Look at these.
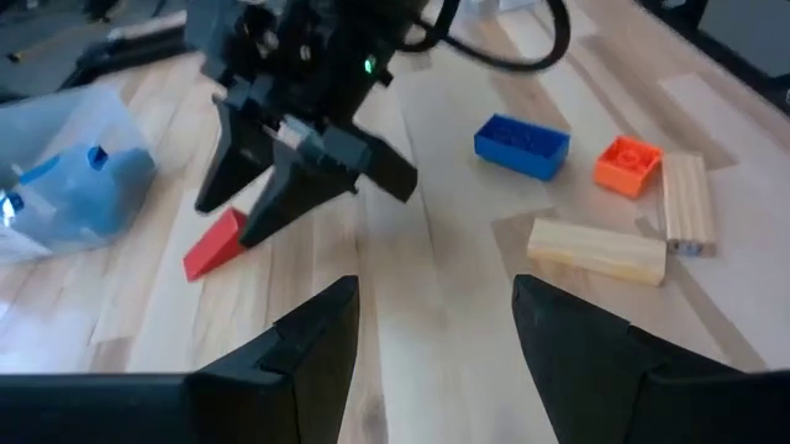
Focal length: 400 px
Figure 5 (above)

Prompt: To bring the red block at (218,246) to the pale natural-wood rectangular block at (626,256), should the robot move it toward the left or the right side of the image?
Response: right

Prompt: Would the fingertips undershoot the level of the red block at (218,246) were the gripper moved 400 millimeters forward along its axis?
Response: no

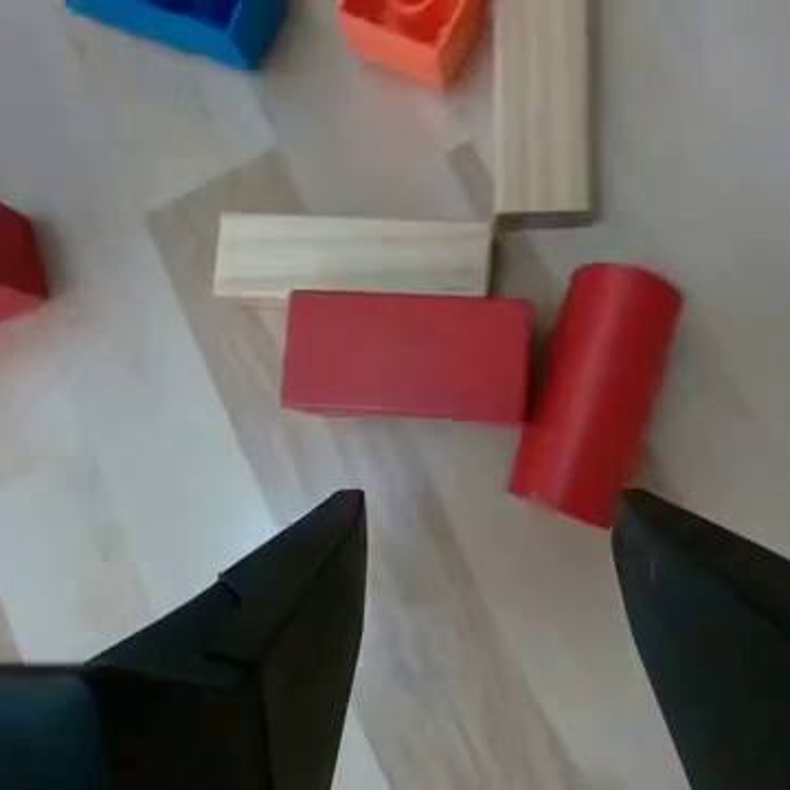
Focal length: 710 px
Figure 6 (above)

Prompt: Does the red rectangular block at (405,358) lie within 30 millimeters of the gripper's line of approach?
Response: yes

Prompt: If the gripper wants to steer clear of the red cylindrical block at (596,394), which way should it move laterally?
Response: left

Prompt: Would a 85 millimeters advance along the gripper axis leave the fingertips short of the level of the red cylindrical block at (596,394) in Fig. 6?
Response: no

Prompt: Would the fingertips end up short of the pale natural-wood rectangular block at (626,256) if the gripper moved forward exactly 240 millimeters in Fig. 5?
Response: no

